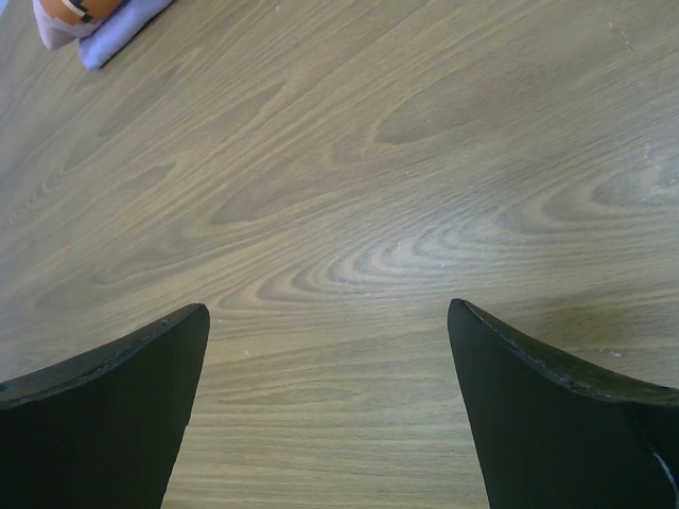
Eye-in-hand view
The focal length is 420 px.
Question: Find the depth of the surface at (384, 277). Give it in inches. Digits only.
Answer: 9.4

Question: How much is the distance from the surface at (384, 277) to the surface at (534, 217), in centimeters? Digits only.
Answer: 8.5

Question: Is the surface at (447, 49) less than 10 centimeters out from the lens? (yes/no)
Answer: No

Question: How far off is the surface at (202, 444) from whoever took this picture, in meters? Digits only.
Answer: 0.338

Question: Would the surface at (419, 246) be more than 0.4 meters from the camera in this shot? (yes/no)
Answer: No

